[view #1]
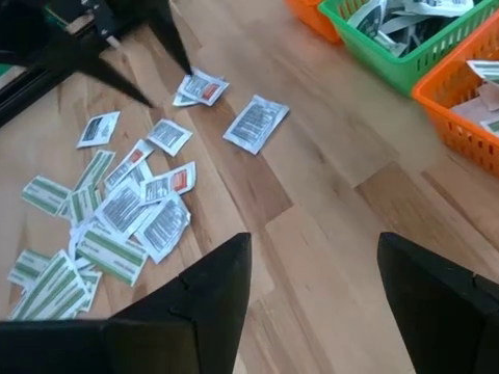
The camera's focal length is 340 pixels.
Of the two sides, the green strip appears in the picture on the left.
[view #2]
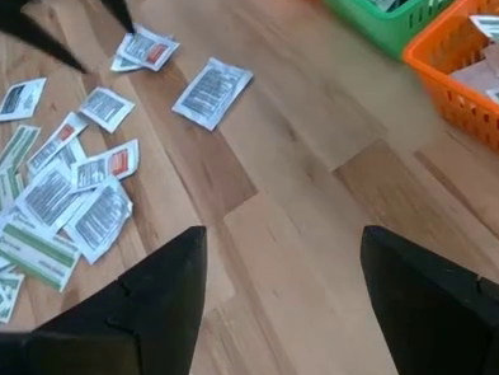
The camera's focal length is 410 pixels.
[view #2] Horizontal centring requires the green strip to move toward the right.
